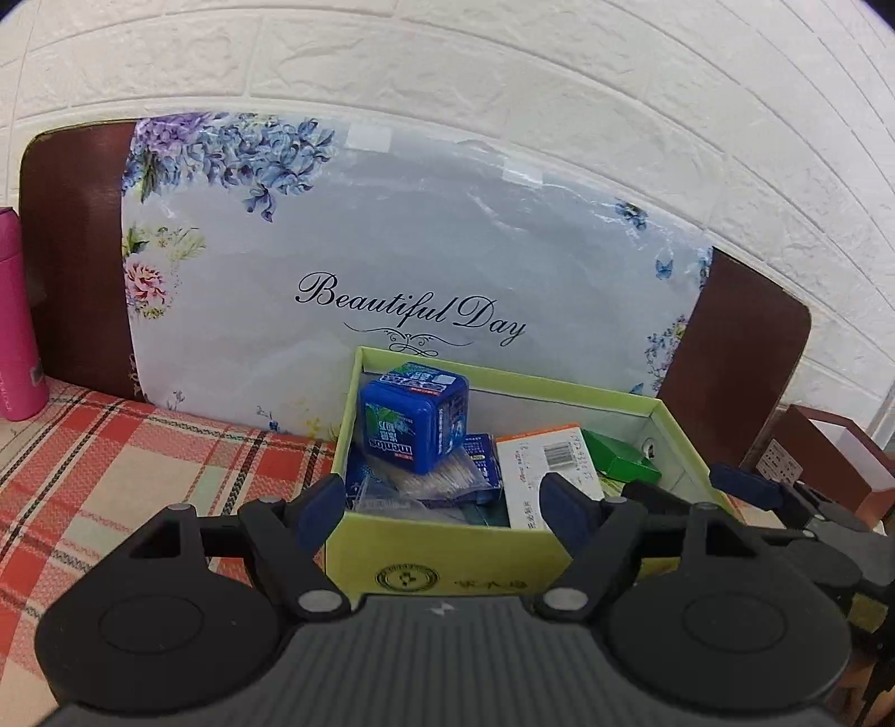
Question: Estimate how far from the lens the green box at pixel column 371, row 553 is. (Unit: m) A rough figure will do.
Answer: 0.20m

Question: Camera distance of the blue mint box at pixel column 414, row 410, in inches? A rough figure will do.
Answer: 10in

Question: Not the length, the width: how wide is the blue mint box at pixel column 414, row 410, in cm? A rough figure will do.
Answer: 8cm

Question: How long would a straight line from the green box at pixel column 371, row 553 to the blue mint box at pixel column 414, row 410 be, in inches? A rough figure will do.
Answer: 4in

